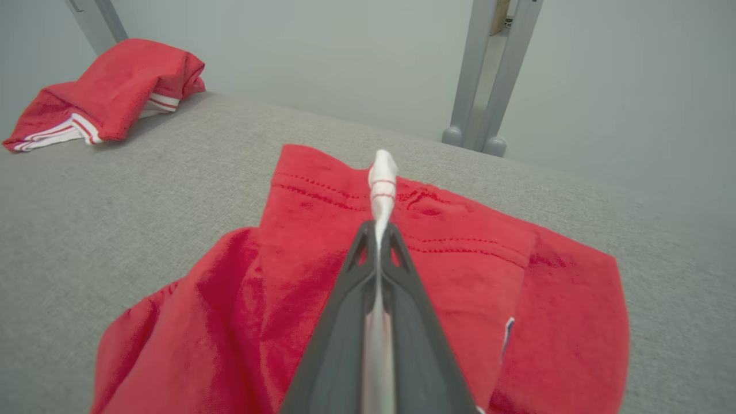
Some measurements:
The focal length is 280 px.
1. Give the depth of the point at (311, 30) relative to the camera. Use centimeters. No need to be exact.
58 centimeters
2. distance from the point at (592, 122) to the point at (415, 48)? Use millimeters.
334 millimeters
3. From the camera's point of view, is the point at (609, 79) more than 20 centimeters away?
yes
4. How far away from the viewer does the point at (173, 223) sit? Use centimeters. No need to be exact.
22 centimeters
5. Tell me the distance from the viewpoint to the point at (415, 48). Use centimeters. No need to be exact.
52 centimeters
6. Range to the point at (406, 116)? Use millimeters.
617 millimeters
